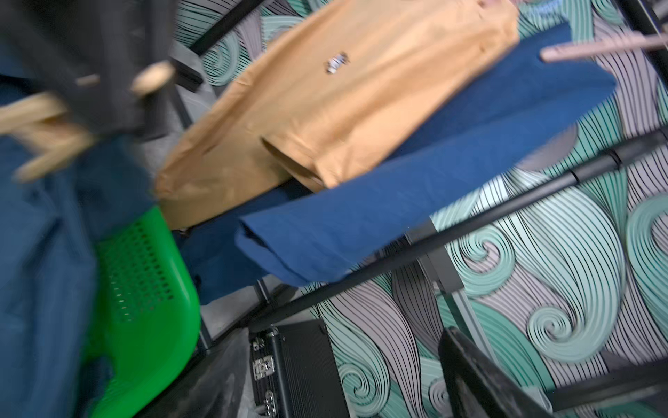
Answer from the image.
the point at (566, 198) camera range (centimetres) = 53.5
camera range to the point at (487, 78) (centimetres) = 22.5
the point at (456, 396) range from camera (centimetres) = 8.1
